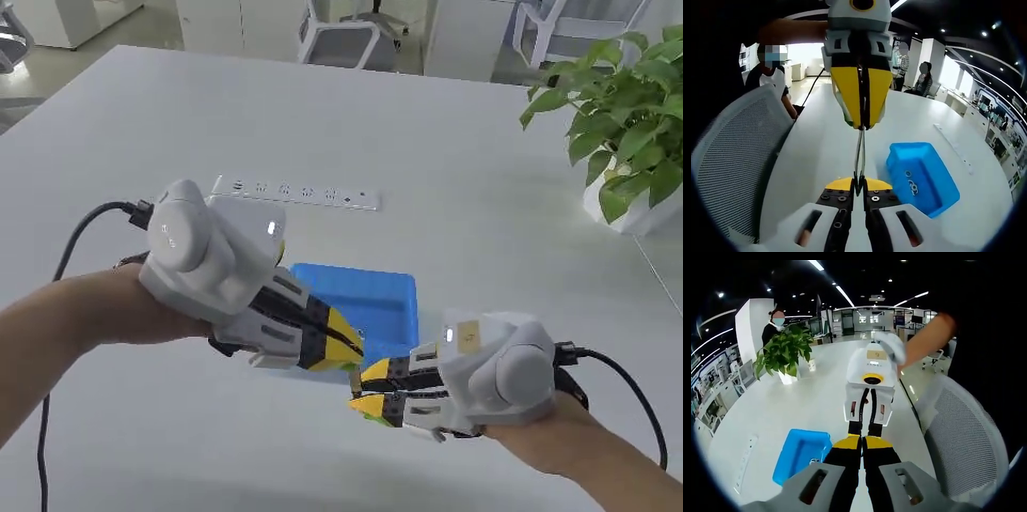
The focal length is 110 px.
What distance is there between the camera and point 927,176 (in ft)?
0.701

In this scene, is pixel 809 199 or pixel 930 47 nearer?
pixel 809 199

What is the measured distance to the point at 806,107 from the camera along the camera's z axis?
1.313ft

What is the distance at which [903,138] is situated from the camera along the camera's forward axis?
0.328 metres

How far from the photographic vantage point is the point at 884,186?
0.085 meters

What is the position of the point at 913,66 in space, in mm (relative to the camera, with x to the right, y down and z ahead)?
(2134, -2471, 3550)

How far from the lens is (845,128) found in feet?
1.083

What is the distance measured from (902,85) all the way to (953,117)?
1879mm

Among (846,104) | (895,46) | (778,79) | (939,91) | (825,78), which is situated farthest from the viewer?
(825,78)

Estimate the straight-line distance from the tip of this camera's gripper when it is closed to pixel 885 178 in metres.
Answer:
0.107

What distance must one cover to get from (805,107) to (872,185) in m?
0.409

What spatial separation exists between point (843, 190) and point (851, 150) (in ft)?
0.594

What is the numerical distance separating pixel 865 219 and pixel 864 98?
18.1 centimetres

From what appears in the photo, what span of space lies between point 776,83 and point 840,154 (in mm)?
768

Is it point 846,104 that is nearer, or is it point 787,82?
point 846,104

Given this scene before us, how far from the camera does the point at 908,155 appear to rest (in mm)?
247

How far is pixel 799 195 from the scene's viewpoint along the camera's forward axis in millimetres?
151

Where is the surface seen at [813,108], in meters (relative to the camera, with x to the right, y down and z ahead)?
(-0.182, -0.078, 0.403)

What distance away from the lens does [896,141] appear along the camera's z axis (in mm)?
314

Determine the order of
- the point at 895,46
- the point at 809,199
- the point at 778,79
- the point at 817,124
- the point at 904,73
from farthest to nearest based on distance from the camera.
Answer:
1. the point at 904,73
2. the point at 895,46
3. the point at 778,79
4. the point at 817,124
5. the point at 809,199

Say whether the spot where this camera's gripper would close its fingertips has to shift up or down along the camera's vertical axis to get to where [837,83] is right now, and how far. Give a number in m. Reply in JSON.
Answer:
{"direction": "up", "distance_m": 0.094}

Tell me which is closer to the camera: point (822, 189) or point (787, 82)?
point (822, 189)

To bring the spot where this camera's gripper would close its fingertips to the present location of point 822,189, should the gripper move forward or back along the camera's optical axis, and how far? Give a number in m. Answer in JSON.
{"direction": "forward", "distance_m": 0.047}

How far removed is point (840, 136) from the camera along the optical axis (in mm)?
297

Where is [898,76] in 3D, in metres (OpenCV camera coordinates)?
(0.812, -1.087, 2.039)

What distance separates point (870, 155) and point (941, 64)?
496.5 centimetres

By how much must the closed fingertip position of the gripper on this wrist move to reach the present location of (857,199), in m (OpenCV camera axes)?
(-0.007, 0.064, 0.042)
